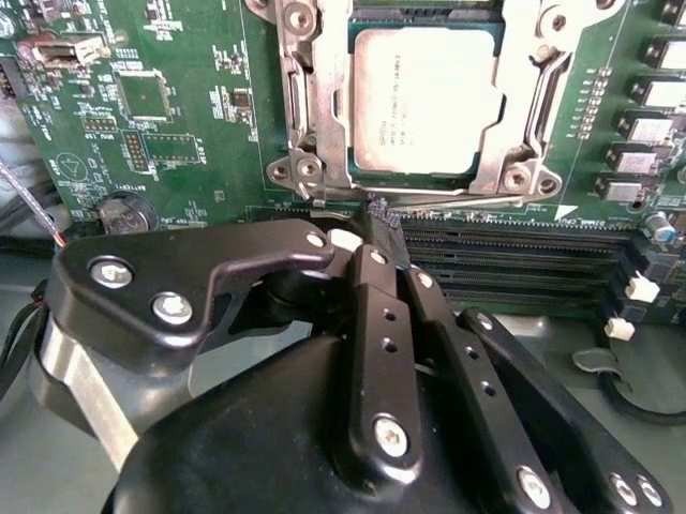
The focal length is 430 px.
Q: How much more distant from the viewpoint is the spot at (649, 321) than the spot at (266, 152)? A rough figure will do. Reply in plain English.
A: My estimate is 1 inch.
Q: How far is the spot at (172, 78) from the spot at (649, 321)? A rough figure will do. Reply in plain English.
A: About 8 inches.
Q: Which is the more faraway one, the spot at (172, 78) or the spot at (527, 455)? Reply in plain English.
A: The spot at (172, 78).
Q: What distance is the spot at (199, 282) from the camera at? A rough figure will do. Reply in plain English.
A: Roughly 3 inches from the viewpoint.
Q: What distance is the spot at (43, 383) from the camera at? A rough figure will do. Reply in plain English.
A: I'd say 3 inches.
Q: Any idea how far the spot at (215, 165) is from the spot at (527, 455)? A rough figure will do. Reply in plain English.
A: I get 5 inches.
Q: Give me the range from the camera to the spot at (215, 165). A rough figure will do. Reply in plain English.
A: Somewhere near 6 inches.
